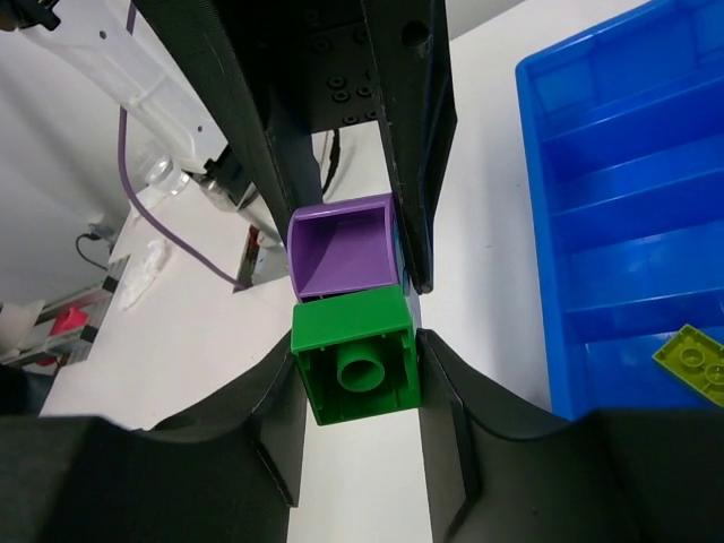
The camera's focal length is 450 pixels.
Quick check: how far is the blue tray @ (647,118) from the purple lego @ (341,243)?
Best guess: 333mm.
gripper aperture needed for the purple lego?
About 33mm, judging by the image.
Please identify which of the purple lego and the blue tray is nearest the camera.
The purple lego is closer.
